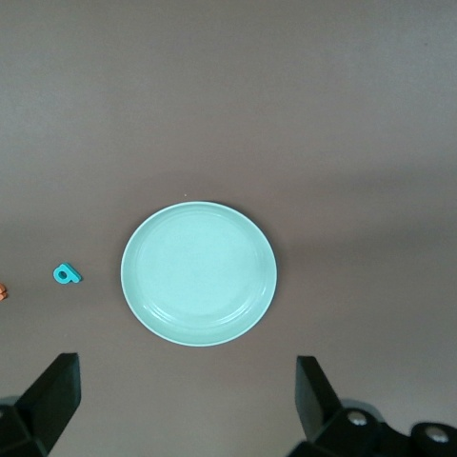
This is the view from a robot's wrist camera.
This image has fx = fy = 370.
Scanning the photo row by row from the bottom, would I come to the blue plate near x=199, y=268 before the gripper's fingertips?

no

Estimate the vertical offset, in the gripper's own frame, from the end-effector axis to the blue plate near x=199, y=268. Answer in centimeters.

down 3.0 cm

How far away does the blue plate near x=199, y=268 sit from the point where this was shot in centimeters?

around 49.0 cm

